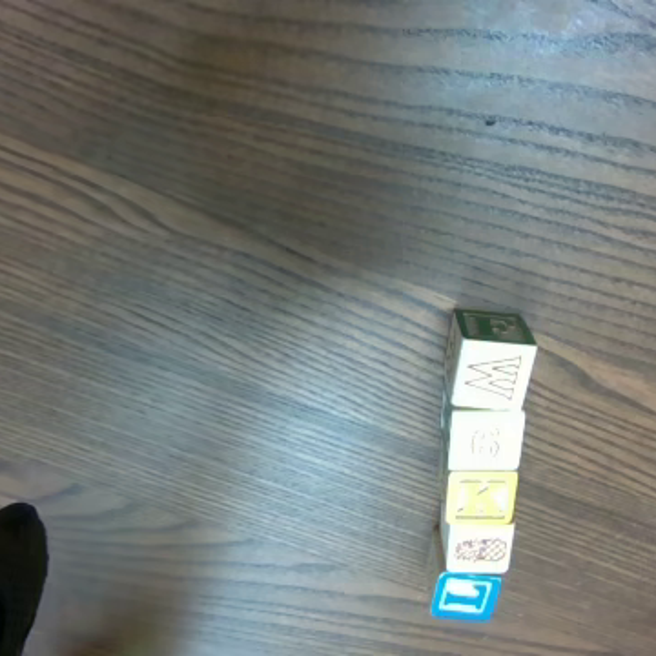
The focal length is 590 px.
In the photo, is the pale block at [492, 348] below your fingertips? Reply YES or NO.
NO.
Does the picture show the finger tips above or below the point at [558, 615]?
In the picture, the finger tips are above the point at [558, 615].
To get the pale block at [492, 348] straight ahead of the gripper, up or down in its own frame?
Shift down.
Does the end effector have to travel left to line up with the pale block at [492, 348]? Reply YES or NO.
NO
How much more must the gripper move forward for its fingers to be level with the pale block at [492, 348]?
Estimated 13 cm.
